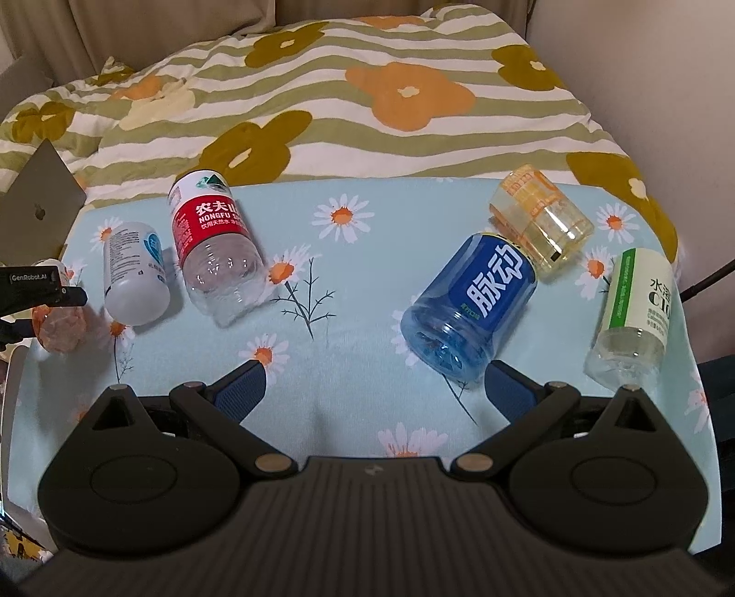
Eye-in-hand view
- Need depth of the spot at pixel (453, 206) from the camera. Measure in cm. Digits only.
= 30.3
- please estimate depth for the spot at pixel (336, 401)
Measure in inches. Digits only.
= 9.0
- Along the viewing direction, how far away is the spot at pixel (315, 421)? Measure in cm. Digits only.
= 22.1
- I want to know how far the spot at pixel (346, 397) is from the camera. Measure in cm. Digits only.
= 22.9
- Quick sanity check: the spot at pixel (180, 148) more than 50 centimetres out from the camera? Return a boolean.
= True
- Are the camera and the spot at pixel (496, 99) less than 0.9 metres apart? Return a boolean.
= True
